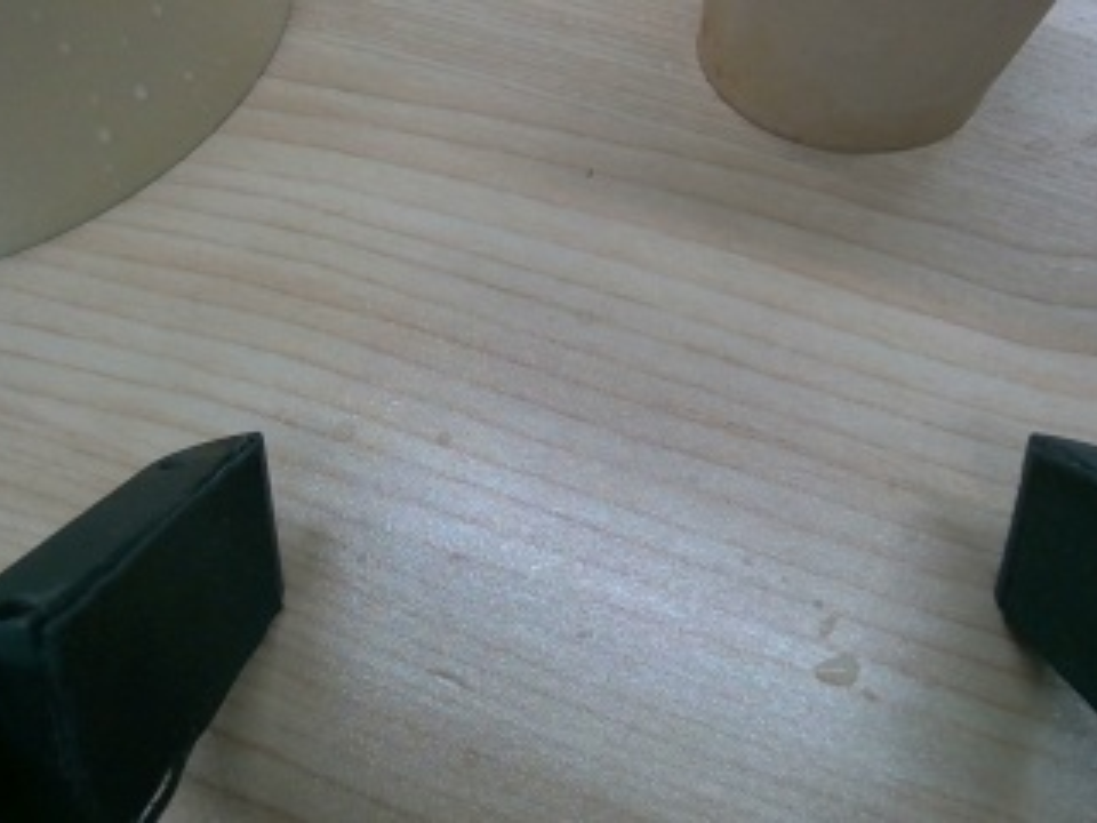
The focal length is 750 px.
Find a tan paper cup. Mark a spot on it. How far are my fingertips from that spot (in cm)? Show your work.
Where the fingertips would meet: pixel (629, 454), depth ≈ 11.2 cm
Tan paper cup: pixel (862, 77), depth ≈ 11.7 cm
Ahead = object depth − fingertip depth = 11.7 − 11.2 = 0.5 cm
Right of the fingertips ≈ 3.7 cm
Down from the fingertips ≈ -5.9 cm
Total distance = √(ahead² + right² + down²) = √(0.5² + 3.7² + (-5.9)²) = 7.0 cm
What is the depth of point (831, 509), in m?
0.103
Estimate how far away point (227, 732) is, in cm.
9.1
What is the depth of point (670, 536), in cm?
10.1
